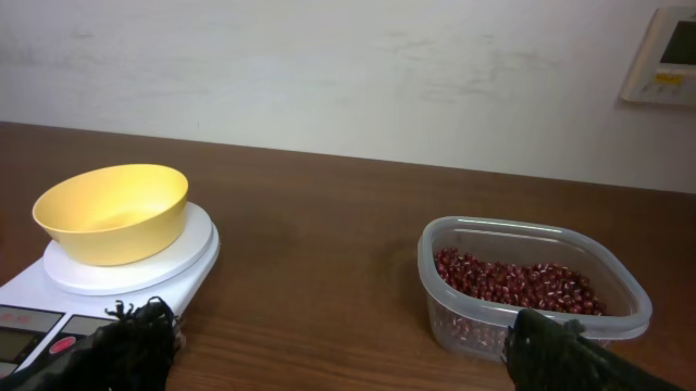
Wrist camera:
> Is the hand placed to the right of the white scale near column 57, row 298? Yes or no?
yes
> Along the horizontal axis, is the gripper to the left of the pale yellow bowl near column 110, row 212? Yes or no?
no
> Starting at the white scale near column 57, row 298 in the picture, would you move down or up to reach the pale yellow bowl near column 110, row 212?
up
